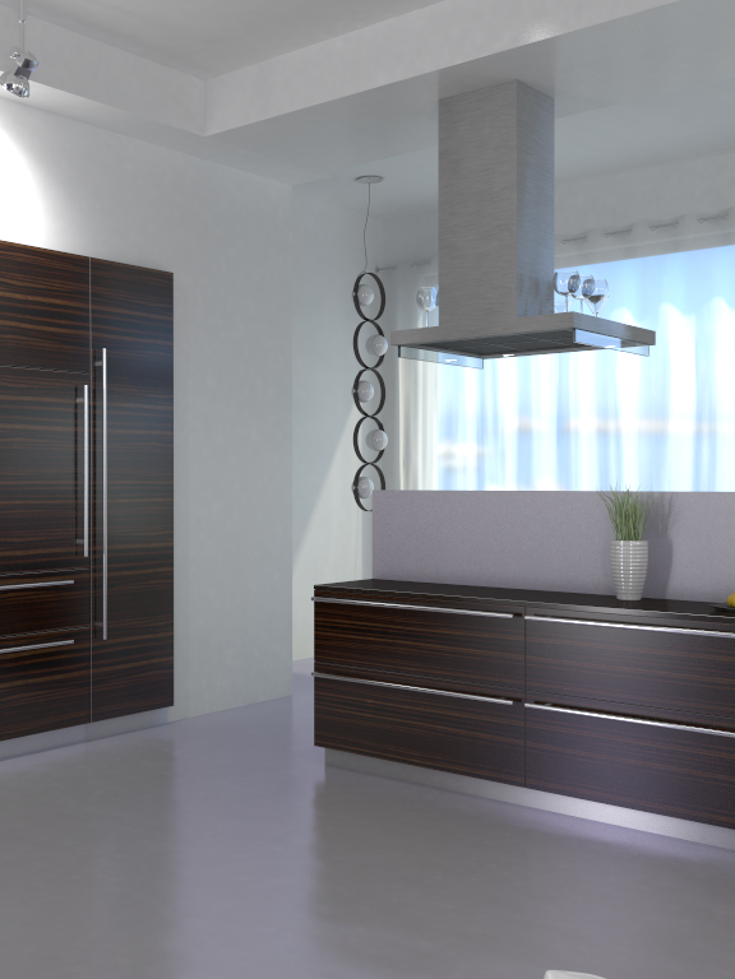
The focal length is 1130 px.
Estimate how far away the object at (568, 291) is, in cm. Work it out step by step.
Endpoints: (569, 271), (566, 312)
Real size ≈ 19.0 cm
Size in the image = √((569 − 566)² + (312 − 271)²) = 41 px
Distance = focal length × real size ÷ size in the image = 1130 × 19.0 ÷ 41 = 523.7 cm
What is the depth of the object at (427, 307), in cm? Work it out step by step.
Endpoints: (426, 286), (426, 327)
Real size ≈ 20.4 cm
Size in the image = 327 − 286 = 41 px
Distance = focal length × real size ÷ size in the image = 1130 × 20.4 ÷ 41 = 562.2 cm
